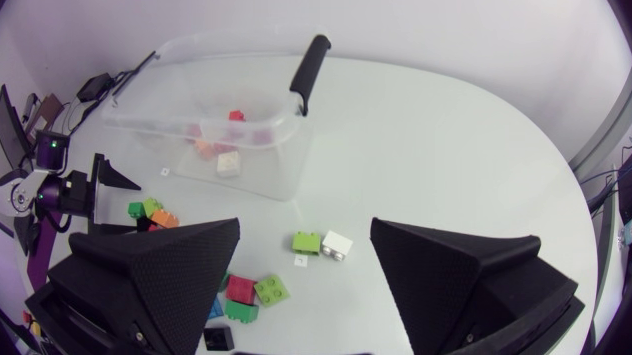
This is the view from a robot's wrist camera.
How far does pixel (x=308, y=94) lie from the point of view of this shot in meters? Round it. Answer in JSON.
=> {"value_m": 0.17}
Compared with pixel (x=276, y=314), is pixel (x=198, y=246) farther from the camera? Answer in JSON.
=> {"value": false}
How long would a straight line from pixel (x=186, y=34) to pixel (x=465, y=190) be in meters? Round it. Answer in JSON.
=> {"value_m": 0.77}
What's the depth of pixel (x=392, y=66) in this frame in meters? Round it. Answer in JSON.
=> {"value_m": 0.47}
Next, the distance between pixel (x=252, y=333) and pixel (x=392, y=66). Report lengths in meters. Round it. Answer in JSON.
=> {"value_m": 0.58}
